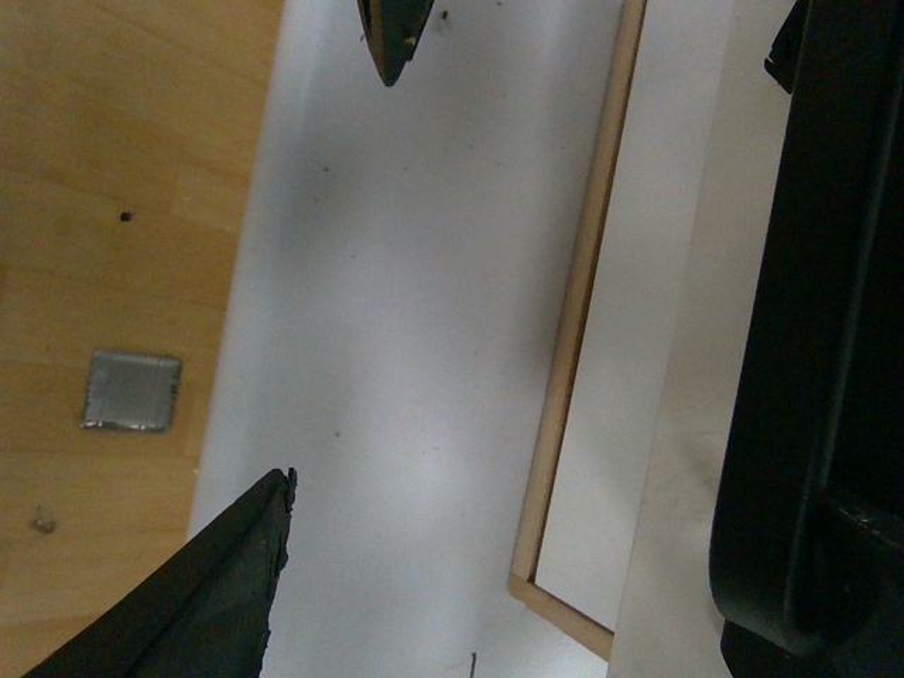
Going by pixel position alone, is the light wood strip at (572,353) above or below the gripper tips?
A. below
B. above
B. above
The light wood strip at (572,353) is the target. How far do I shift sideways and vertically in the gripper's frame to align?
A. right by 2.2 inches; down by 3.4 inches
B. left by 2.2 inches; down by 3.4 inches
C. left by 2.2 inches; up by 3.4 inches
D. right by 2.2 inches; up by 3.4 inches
A. right by 2.2 inches; down by 3.4 inches
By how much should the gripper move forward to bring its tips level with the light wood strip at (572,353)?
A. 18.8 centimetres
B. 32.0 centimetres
A. 18.8 centimetres
